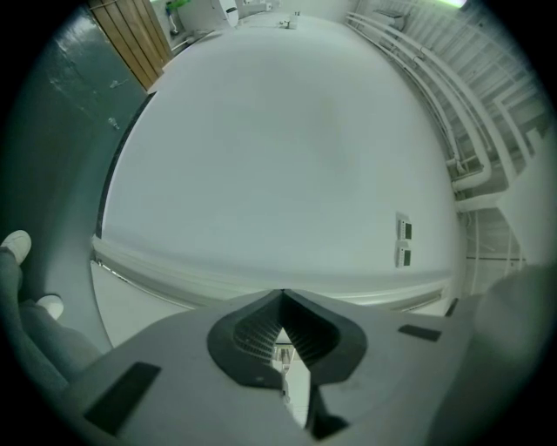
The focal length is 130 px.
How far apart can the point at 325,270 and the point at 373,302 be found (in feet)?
0.808

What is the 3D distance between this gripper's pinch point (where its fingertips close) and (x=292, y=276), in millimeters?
295

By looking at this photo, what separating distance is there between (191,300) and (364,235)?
618 millimetres

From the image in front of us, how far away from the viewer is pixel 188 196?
15.15 inches

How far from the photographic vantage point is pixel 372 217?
42.5cm

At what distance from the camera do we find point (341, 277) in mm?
396

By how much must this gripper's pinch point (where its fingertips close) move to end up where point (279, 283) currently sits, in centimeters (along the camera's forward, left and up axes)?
(26.2, 0.7, -12.0)

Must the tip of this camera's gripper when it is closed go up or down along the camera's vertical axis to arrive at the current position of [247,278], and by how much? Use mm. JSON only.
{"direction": "down", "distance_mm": 104}

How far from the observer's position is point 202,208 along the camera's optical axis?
15.14 inches

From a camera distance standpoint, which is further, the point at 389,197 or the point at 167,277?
the point at 389,197

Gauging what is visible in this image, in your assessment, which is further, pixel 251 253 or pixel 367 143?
pixel 367 143

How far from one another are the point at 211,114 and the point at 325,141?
48.6 centimetres

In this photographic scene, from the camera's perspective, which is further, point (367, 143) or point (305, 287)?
point (367, 143)

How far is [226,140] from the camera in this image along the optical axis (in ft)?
1.351

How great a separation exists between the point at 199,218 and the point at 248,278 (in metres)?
0.243

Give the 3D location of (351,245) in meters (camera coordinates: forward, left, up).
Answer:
(0.409, -0.242, -0.067)

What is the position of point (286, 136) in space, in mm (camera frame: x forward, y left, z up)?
(428, -27, 328)

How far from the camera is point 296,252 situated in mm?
393

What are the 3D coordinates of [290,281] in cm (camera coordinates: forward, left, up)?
(37.7, -3.2, -17.1)

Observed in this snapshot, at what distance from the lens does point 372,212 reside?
1.400 ft

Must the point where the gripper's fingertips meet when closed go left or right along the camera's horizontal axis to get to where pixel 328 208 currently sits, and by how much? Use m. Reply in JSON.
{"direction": "right", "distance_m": 0.153}

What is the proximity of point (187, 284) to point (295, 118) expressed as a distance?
28.00 inches

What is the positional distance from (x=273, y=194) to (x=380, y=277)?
0.498 meters

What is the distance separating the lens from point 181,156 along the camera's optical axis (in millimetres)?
396

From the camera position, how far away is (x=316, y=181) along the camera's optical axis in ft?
1.376
